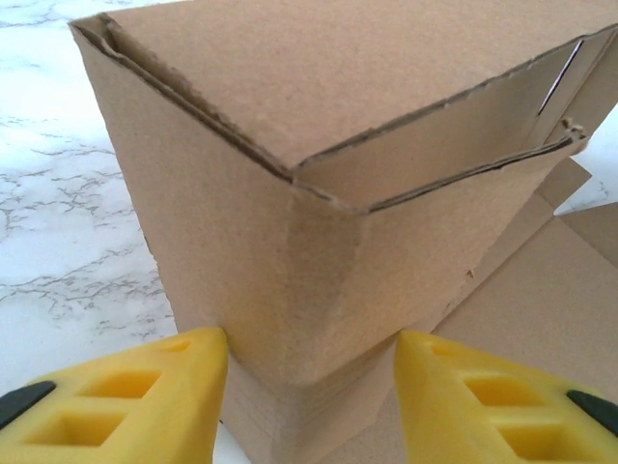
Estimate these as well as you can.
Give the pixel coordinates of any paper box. (290,145)
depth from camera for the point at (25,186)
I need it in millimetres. 212 millimetres
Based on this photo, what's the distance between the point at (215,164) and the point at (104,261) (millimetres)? 173 millimetres
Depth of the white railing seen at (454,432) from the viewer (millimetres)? Can't see any white railing
